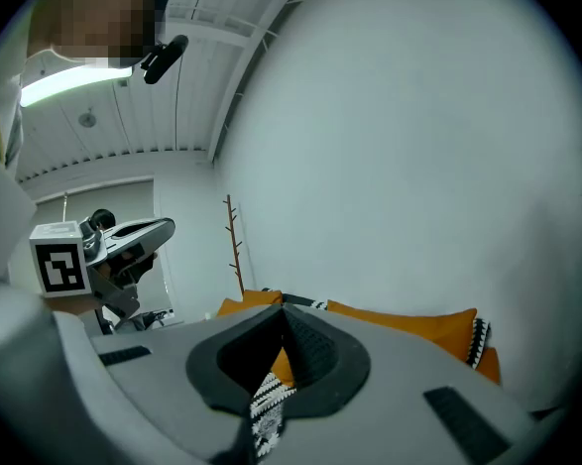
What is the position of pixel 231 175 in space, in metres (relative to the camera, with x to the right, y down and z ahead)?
(-0.758, -0.723, 1.757)

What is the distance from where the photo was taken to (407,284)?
0.47 metres

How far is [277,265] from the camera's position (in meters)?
1.18

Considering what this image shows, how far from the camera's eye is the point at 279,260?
114.6cm

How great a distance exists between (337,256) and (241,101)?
1.91 m

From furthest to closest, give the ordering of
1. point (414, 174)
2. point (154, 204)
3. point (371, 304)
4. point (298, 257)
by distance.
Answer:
point (154, 204) > point (298, 257) > point (371, 304) > point (414, 174)

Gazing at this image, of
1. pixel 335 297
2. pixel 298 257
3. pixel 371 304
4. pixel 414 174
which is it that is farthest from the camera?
pixel 298 257

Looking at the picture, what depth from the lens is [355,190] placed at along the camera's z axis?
1.969 ft

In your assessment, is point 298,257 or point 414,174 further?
point 298,257

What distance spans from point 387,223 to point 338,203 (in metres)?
0.24

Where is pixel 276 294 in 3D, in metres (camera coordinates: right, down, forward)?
(-0.103, 0.444, 1.018)

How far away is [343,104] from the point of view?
53.5 cm

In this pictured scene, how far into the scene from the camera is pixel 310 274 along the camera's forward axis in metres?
0.90

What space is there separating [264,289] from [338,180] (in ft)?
3.88

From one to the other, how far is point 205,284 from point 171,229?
2.12 m

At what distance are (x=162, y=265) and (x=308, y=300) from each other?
1975mm

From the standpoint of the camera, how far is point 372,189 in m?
0.54

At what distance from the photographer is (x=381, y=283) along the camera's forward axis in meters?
0.56

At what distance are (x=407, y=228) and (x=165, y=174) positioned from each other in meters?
2.88

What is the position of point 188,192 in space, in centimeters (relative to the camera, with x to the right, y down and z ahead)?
(-159.1, -61.5, 200.6)

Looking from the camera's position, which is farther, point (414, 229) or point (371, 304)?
point (371, 304)

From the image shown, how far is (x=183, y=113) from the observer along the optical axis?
1346mm

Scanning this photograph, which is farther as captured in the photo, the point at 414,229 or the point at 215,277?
the point at 215,277
